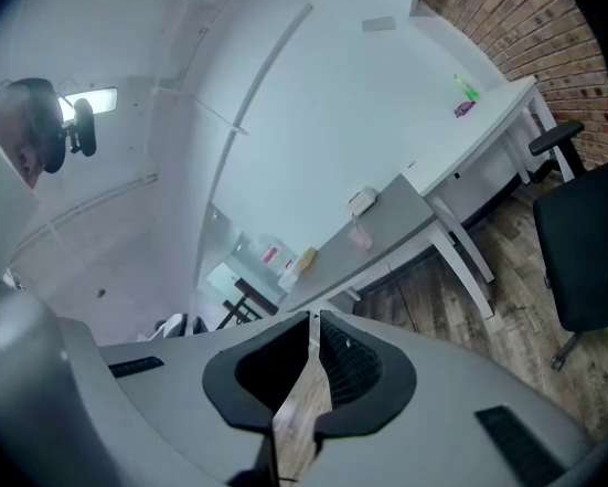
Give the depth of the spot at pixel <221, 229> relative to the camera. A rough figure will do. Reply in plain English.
The depth at the spot at pixel <221, 229> is 10 feet.
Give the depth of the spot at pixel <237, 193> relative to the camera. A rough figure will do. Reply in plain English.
The depth at the spot at pixel <237, 193> is 5 feet.
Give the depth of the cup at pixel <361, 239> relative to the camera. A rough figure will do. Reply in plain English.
The depth at the cup at pixel <361, 239> is 2 feet.
